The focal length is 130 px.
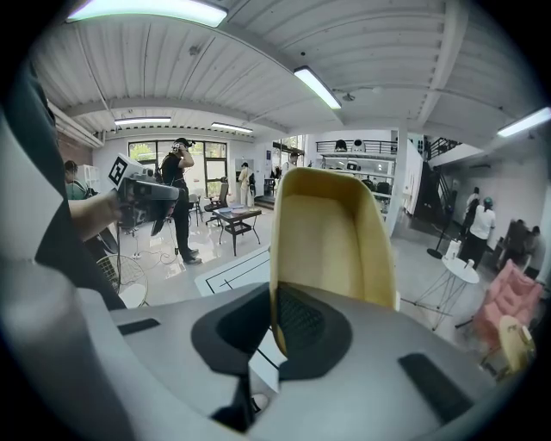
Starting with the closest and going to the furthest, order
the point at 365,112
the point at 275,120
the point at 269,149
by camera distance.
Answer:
the point at 365,112
the point at 275,120
the point at 269,149

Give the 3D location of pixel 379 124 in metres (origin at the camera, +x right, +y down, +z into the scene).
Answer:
(2.437, -2.222, 2.164)

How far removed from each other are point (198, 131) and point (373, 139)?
8.299 metres

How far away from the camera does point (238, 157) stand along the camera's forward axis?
478.1cm

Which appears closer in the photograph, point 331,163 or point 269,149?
point 269,149

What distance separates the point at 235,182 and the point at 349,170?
386.9 centimetres

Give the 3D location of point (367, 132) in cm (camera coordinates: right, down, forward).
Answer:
(496.4, -469.9, 540.6)

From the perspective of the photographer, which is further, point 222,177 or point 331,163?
point 331,163

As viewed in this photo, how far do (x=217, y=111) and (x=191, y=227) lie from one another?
111.51 inches

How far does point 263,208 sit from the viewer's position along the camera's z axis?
455.7cm

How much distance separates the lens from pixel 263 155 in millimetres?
5437

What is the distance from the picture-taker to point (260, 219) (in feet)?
11.880

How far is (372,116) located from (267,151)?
4325mm

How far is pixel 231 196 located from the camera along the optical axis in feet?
15.975

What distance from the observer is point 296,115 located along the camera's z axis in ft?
9.369

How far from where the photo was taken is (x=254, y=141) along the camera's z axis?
4.899 meters

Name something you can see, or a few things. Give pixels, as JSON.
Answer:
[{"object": "container", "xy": [331, 225]}]

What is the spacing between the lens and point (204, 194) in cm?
447.2
